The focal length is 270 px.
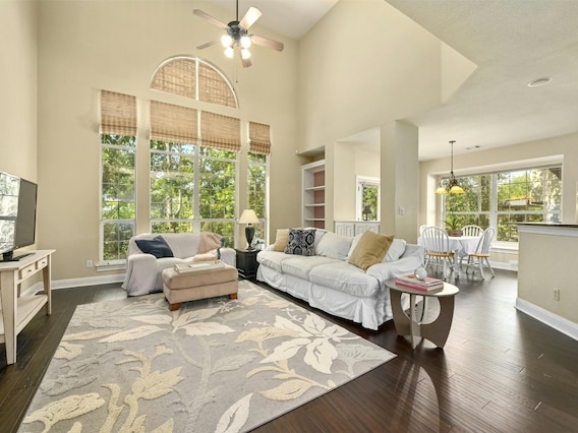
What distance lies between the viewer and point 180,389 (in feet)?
5.82

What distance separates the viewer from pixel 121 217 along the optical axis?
4.73 m

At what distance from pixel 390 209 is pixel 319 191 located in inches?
93.1

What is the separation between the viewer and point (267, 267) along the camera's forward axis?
4.43 metres

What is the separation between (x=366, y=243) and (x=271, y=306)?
4.68ft

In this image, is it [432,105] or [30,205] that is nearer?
[30,205]

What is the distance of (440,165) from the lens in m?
7.24

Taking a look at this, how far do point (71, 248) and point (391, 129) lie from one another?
5.49 m

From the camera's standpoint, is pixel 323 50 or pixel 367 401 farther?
pixel 323 50

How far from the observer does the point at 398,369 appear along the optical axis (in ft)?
6.79

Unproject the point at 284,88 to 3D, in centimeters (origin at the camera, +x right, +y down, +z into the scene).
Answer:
(-12, -309, 656)

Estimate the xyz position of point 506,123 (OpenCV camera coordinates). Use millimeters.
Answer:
(3573, -1533, 4531)

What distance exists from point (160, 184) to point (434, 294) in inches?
187

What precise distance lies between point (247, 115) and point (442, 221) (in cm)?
581

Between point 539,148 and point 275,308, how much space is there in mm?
6140

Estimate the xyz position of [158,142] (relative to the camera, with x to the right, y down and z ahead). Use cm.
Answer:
(-246, -139, 507)

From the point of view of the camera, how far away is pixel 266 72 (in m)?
6.27

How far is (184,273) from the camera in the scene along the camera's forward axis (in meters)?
3.27

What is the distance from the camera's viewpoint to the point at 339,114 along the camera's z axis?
549cm

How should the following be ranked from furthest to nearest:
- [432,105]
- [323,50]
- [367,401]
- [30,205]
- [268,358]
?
1. [323,50]
2. [432,105]
3. [30,205]
4. [268,358]
5. [367,401]

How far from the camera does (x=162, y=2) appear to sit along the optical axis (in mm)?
5018

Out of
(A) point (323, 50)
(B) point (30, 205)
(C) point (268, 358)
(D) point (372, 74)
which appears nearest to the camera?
(C) point (268, 358)

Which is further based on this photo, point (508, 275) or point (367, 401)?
point (508, 275)
